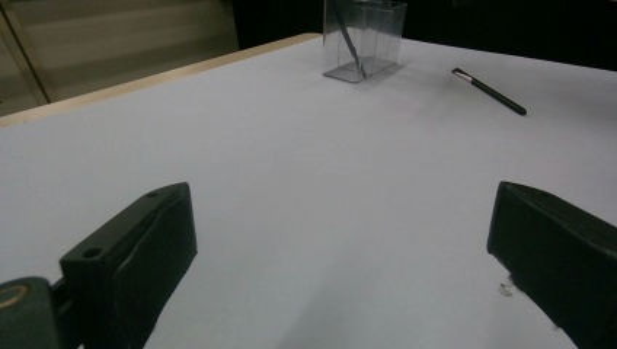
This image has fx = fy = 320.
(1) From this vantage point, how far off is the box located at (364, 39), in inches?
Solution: I'd say 15.6in.
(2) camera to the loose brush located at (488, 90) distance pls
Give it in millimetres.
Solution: It's about 400mm away.
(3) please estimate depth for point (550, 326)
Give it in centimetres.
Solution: About 15.6cm from the camera.
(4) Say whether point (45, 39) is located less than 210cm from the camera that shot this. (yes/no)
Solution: Yes
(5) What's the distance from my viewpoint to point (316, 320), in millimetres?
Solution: Maybe 155mm.
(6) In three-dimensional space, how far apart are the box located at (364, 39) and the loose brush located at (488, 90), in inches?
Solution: About 6.7in apart.
